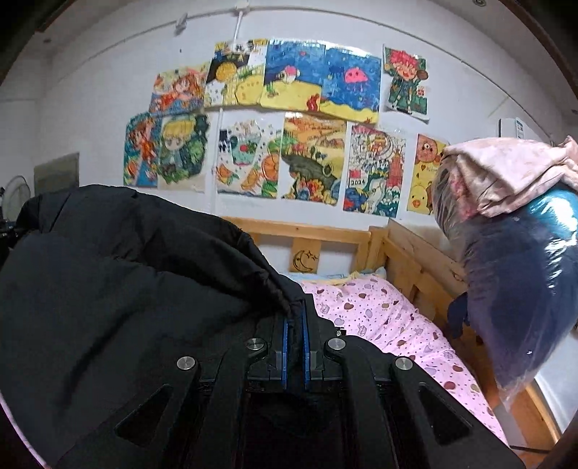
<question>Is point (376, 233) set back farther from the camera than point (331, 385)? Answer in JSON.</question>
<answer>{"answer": true}</answer>
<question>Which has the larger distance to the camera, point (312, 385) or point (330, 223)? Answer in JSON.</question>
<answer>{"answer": "point (330, 223)"}</answer>
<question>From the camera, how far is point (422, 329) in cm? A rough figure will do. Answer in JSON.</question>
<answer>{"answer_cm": 32}</answer>
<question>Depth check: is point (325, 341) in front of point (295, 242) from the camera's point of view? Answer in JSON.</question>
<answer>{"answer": true}</answer>
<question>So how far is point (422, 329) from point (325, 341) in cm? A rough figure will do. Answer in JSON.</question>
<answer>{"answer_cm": 35}</answer>
